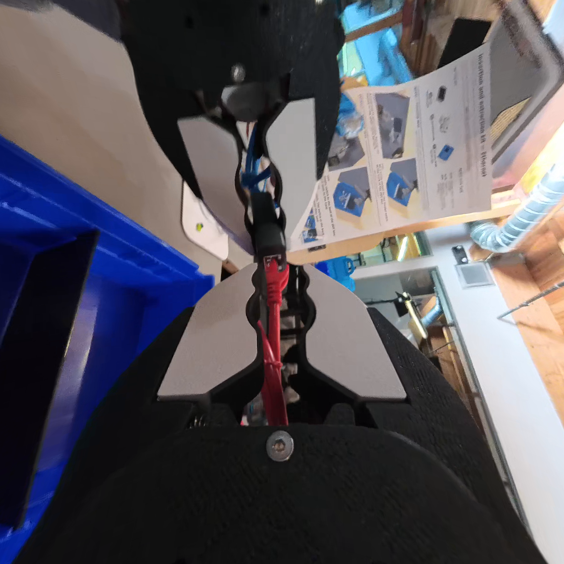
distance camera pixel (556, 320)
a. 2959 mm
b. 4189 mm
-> a. 2959 mm
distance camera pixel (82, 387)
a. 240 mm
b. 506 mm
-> a. 240 mm
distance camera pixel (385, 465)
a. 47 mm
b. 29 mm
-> a. 47 mm
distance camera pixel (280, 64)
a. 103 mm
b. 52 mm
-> a. 103 mm
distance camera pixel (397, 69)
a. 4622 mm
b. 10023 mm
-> a. 4622 mm
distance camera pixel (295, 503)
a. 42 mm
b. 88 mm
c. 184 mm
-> a. 42 mm
